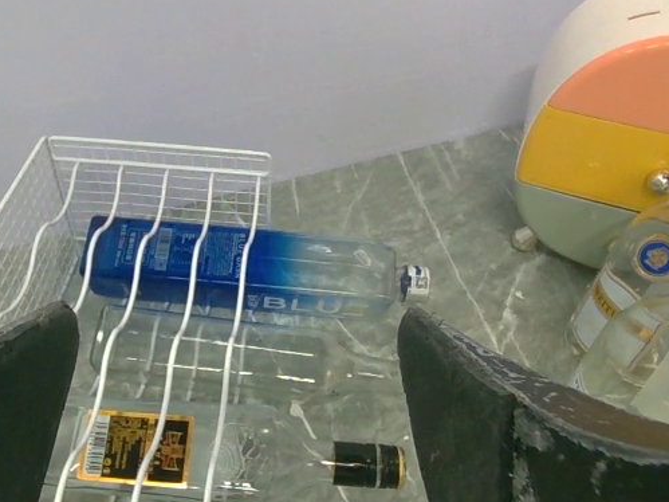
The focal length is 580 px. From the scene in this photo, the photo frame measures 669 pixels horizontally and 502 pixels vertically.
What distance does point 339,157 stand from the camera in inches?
28.52

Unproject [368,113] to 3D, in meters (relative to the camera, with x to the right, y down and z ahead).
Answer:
(0.037, -0.164, 0.700)

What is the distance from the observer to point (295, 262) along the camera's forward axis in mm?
509

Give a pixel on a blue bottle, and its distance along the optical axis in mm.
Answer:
(266, 266), 502 mm

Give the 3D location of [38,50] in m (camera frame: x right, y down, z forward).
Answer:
(-0.260, -0.176, 0.476)

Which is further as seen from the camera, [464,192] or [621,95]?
[464,192]

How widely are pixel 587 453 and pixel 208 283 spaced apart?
1.462 feet

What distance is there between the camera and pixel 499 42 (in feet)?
2.383

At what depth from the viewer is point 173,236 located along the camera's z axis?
0.500 metres

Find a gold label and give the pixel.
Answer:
(133, 447)

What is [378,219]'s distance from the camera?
0.667m

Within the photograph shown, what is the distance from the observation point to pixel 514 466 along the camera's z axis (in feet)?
0.286

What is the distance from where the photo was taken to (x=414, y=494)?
44.7 centimetres

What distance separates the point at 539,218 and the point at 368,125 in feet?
0.755

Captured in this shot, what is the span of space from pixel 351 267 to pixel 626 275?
214 mm

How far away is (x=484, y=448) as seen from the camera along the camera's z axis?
98 millimetres

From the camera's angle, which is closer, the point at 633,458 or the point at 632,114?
the point at 633,458

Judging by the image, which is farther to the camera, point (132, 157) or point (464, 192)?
point (464, 192)

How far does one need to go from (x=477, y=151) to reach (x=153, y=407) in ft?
1.839
